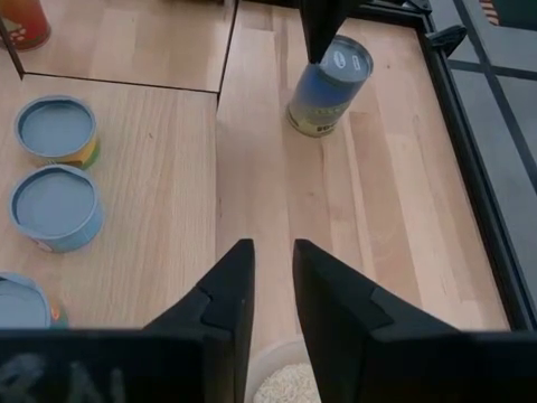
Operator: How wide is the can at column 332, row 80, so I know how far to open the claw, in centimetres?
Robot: 5.9 centimetres
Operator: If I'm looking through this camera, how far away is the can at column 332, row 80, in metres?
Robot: 0.372 metres
